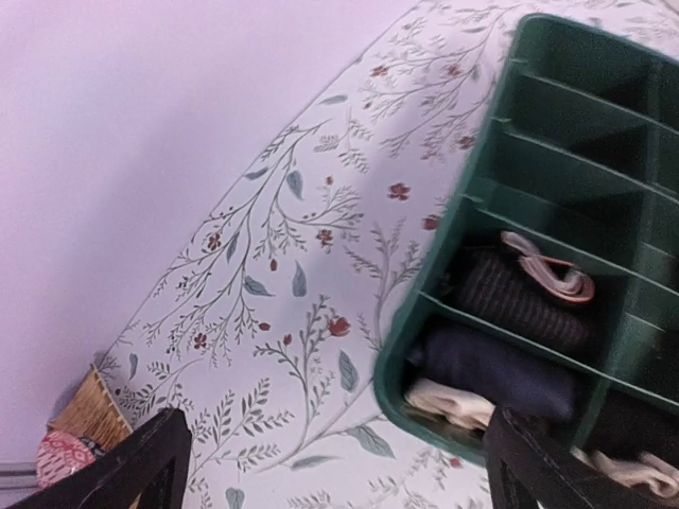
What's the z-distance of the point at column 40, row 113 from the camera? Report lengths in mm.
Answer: It's roughly 170 mm from the lens.
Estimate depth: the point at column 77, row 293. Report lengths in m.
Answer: It's 0.266 m away.
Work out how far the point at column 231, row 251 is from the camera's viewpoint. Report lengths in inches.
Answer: Looks like 12.5 in.
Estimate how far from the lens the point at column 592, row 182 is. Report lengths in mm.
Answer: Approximately 195 mm.
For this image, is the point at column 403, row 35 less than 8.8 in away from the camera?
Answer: No.
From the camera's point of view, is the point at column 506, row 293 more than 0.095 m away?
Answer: Yes.
